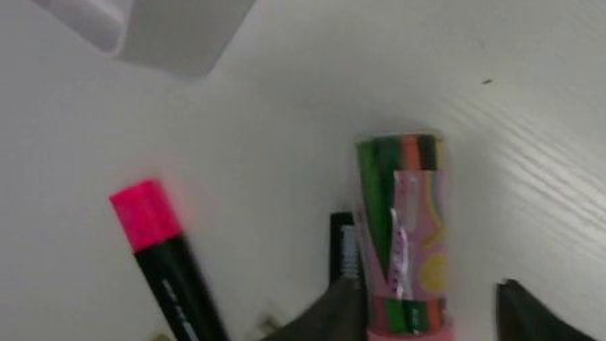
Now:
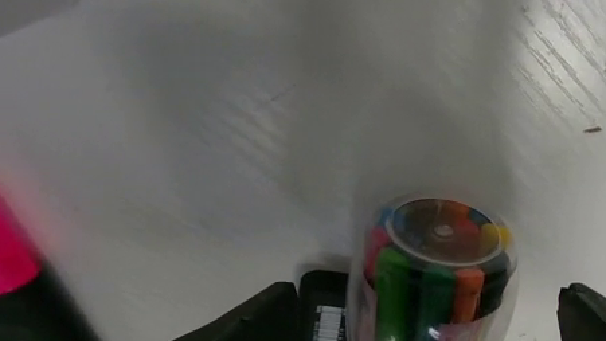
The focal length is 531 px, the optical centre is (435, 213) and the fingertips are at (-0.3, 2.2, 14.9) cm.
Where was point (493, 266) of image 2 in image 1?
[424, 137]
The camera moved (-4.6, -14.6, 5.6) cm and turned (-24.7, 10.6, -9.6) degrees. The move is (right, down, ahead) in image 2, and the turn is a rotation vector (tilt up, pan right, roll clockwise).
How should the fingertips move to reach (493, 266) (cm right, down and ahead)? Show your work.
In image 1: (424, 137)
Lens distortion: small
Without the rotation = (424, 137) rotated by (24.7, -10.6, 9.6) degrees = (350, -144)
Disparity in y = -144 - 266 = -410 px
Pixels from centre = -144 - 213 = -357 px
Depth = (focal length · move down - pixels from centre · move ahead) / disparity = (531 · (-14.6) - (-357) · 5.6) / (-410) = (-7752.6 - (-1999.2)) / (-410) = -5753.4 / (-410) = 14.0 cm
Right of the camera = (x - centre x) · depth / focal length = (493 - 435) · 14.0 / 531 = 1.5 cm
Down from the camera = (y - centre y) · depth / focal length = (266 - 213) · 14.0 / 531 = 1.4 cm
Offset = (right, down, depth) - fingertips = (1.5, 1.4, 14.0) - (-0.3, 2.2, 14.9) = (1.8, -0.8, -0.9) cm
Between the fingers? maybe
